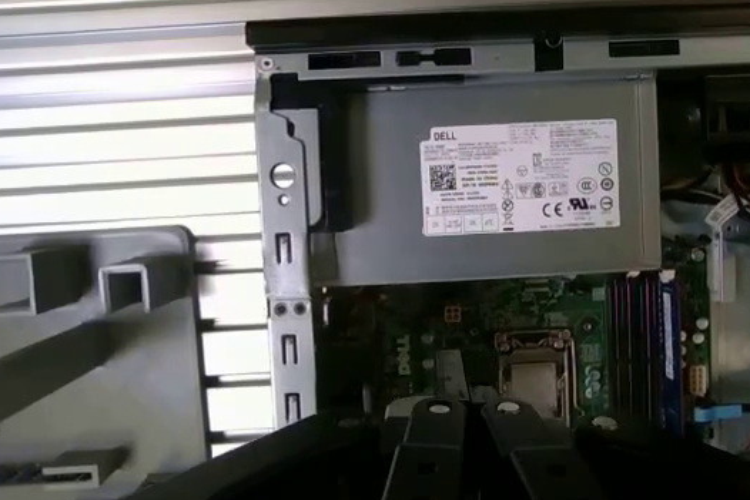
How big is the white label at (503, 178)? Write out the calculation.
Actual size: about 7.7 cm
Edges: (423, 182), (616, 173)
Size in pixels = sqrt((616 - 423)^2 + (182 - 173)^2) = 193 px
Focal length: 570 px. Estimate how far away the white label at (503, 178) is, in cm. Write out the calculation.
Distance = focal length * actual size / size in pixels = 570 * 7.7 / 193 = 22.7 cm
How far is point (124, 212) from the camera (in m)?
0.377
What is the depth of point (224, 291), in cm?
38.0
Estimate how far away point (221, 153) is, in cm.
37.4
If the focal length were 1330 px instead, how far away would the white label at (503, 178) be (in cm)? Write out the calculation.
Distance = focal length * actual size / size in pixels = 1330 * 7.7 / 193 = 53.1 cm
